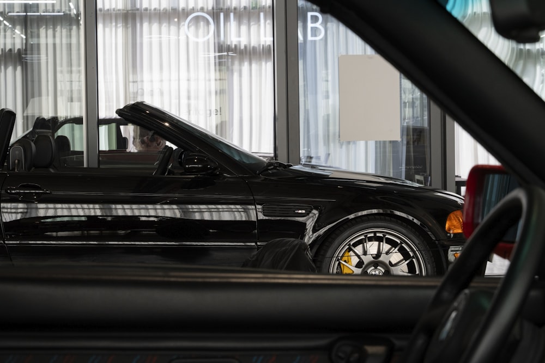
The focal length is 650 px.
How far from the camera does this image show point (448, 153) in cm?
898

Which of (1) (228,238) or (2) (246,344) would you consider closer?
(2) (246,344)

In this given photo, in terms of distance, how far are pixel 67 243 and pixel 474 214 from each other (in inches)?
143

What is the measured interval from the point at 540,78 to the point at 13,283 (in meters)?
1.23

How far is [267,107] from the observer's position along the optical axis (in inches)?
354

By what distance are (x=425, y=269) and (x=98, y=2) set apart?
19.9ft

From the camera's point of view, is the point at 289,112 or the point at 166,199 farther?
the point at 289,112

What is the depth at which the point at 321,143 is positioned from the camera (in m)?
9.04

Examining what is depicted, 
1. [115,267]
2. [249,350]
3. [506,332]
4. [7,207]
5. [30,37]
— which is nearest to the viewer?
[506,332]

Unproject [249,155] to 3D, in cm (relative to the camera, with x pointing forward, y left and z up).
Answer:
(502, 18, 20)

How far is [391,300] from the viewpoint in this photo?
1531 millimetres

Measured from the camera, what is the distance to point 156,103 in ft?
29.1

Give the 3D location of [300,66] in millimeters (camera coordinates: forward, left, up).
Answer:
(8789, -380, 1559)

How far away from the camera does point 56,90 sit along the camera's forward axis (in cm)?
854

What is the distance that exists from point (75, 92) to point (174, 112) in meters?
1.33

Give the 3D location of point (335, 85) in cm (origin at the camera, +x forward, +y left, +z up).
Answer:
(894, -88, 132)

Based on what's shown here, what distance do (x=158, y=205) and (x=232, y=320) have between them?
302cm

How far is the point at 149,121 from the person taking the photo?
466cm

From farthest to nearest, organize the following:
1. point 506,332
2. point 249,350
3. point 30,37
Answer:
1. point 30,37
2. point 249,350
3. point 506,332

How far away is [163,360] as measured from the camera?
4.73ft

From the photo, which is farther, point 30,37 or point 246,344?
point 30,37

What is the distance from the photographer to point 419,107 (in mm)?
9070

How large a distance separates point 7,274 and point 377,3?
43.0 inches
